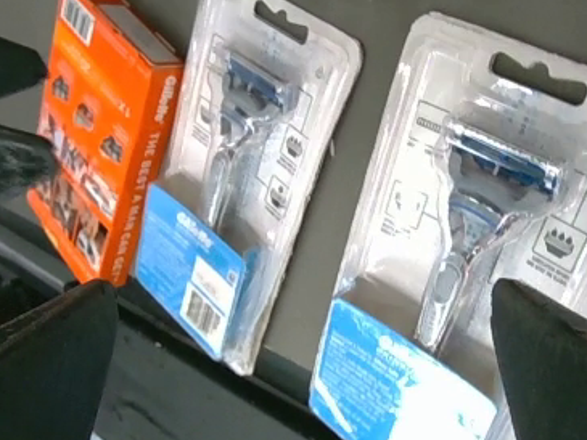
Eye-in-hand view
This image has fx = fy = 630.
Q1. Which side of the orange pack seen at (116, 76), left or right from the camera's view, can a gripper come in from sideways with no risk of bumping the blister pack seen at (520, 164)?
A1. left

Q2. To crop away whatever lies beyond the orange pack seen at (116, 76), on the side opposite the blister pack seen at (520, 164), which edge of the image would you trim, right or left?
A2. left

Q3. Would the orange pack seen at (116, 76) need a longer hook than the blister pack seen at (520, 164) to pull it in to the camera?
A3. yes

